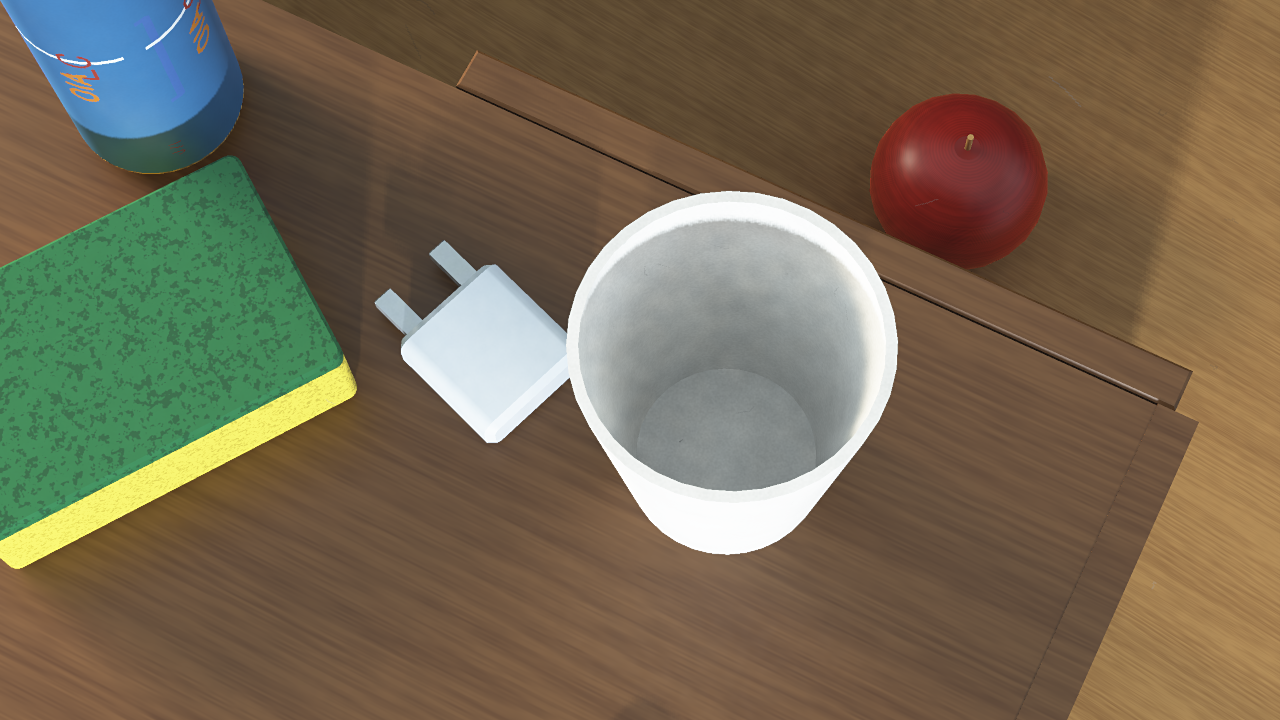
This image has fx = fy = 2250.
Seen from the camera, the spot at pixel (324, 418) lies at a depth of 26 inches.
Comparing the spot at pixel (293, 647) and the spot at pixel (868, 93), the smaller distance from the camera belongs to the spot at pixel (293, 647).
The z-distance from the camera to the charger at pixel (482, 346) is 26 inches.
